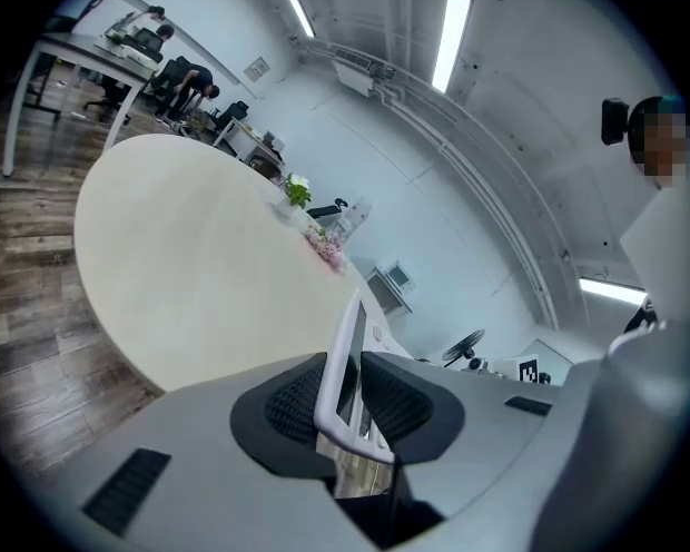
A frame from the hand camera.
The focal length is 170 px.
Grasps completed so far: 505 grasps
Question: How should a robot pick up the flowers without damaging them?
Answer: Grip them gently by the stems or their container, keeping the jaws off the petals.

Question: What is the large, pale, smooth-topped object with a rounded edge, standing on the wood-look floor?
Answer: It is a table.

Question: the spot at pixel (331, 156) or the spot at pixel (214, 344) nearer to camera
Answer: spot at pixel (214, 344)

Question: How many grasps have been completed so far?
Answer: 505 grasps have been completed so far.

Question: The spot at pixel (388, 268) and the spot at pixel (447, 342): which of them is farther from the lens?
Answer: spot at pixel (447, 342)

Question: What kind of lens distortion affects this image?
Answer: Strong fisheye distortion

Question: Quick one: the spot at pixel (406, 191) nearer the lens than the spot at pixel (346, 355)?
Answer: no

